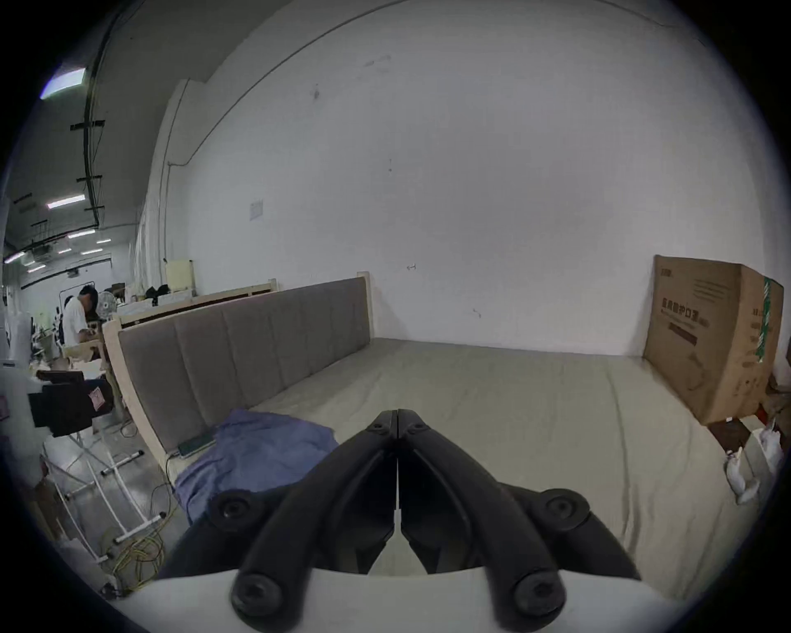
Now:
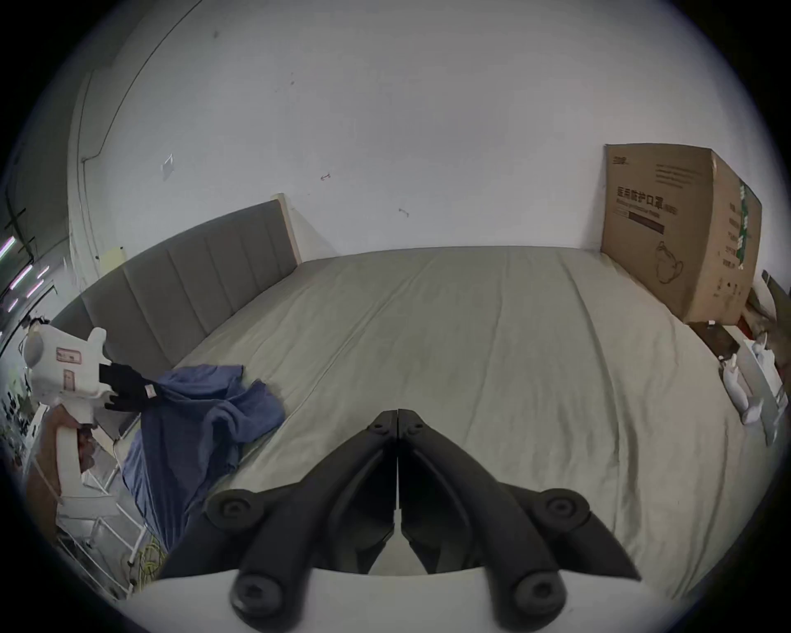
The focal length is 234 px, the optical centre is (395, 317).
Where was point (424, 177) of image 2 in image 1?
[498, 282]
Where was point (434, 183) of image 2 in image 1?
[506, 289]
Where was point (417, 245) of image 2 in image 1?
[483, 343]
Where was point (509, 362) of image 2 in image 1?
[557, 462]
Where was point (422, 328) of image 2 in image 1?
[493, 428]
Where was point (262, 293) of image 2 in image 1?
[339, 361]
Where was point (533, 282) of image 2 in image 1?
[582, 392]
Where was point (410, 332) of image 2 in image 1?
[484, 430]
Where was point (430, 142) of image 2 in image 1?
[507, 251]
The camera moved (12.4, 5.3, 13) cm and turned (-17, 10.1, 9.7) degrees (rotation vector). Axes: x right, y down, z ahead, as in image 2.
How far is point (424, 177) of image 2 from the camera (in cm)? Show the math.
Match in image 1: (498, 282)
Lens distortion: too large to triangulate
Estimated depth ~ 83.5 cm
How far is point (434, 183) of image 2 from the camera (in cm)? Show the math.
Match in image 1: (506, 289)
Lens distortion: too large to triangulate
Estimated depth ~ 84.0 cm
